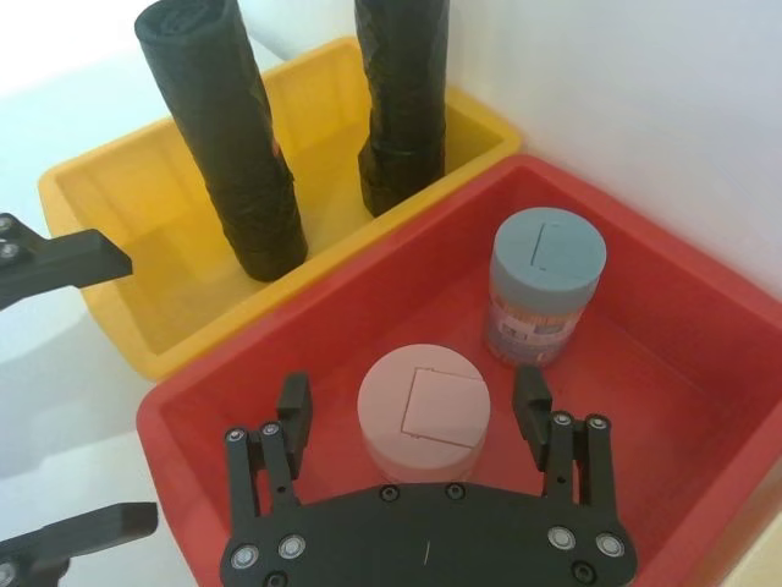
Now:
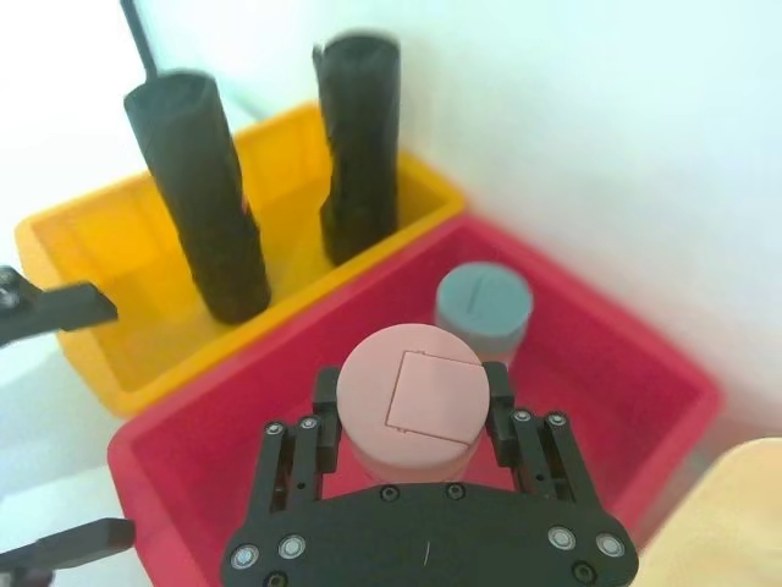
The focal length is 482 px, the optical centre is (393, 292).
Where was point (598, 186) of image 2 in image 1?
[690, 111]
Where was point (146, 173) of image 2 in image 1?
[169, 116]
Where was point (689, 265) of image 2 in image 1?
out of view
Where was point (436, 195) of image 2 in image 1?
[490, 133]
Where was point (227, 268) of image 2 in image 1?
[259, 219]
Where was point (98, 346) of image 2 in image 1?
[124, 305]
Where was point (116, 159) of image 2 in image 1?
[143, 109]
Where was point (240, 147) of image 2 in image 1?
[268, 86]
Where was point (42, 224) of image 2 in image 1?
[66, 176]
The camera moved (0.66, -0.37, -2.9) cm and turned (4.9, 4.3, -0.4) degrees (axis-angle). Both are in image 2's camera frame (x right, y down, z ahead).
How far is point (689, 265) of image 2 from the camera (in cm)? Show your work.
Same point in image 1: out of view, so can't triangulate
Depth by eye ≈ 23.4 cm
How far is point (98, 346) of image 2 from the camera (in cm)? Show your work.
Same point in image 1: (124, 305)
Lens distortion: small
Corrected for the turn = (124, 305) rotated by (-4.9, -4.3, 0.4) degrees = (72, 346)
Shift in x = 72 − 98 = -26 px
Pixels from centre = 72 − 393 = -321 px
Depth = (focal length × move right − pixels from centre × move ahead) / shift = (482 × 0.66 − (-321) × (-2.9)) / (-26) = (318.12 − 930.9) / (-26) = -612.78 / (-26) = 23.6 cm
